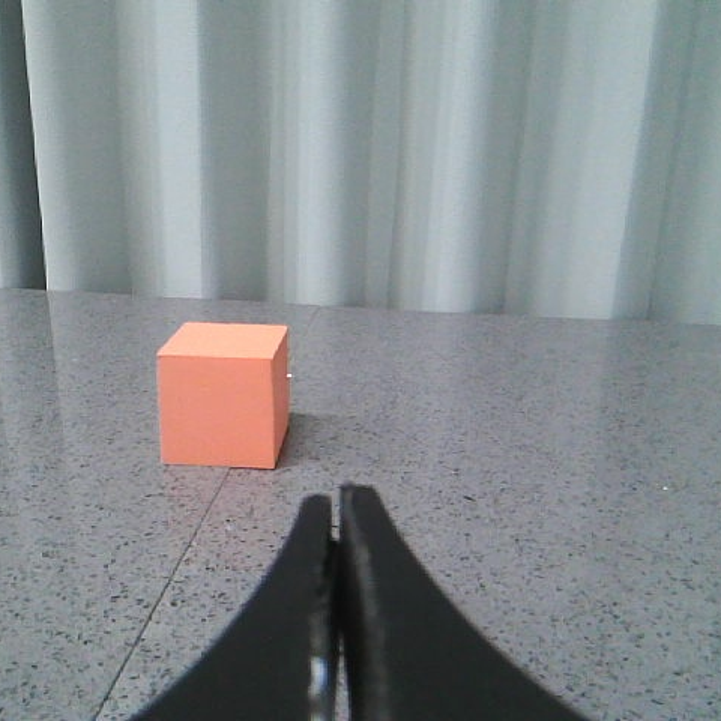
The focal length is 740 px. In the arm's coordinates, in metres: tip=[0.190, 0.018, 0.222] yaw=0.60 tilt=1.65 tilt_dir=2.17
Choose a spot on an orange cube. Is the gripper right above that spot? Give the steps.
Orange cube: pixel (223, 371)
Where the gripper would land: below the picture
Error right in the picture ≈ -0.058 m
Error up in the picture ≈ 0.255 m
Picture right, in the arm's axes = (cos(yaw), sin(yaw)) = (cos(0.60), sin(0.60)) = (0.825, 0.565)
Picture up, in the arm's axes = (-sin(yaw), cos(yaw)) = (-0.565, 0.825)
Move = error right × picture right + error up × picture up = -0.058 × (0.825, 0.565) + 0.255 × (-0.565, 0.825) = (-0.192, 0.178) m
New position = tip + move = (0.190, 0.018) + (-0.192, 0.178) = (-0.002, 0.196) m
Length of the move = √((-0.192)² + 0.178²) = 0.262 m
Lined up (within 0.02 m)? 0.262 ≥ 0.02, so no
